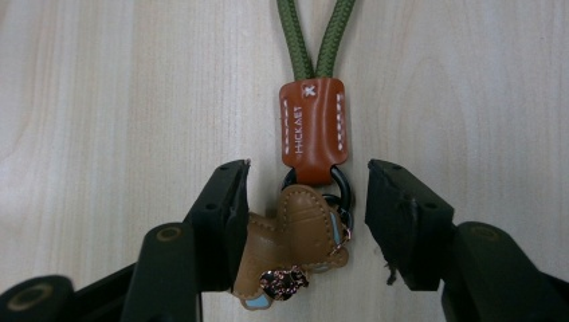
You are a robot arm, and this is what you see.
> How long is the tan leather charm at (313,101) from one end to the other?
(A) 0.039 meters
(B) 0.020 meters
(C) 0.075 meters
A
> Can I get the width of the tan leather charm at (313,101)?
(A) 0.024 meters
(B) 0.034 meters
A
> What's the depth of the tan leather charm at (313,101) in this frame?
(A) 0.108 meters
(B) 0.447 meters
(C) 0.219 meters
A
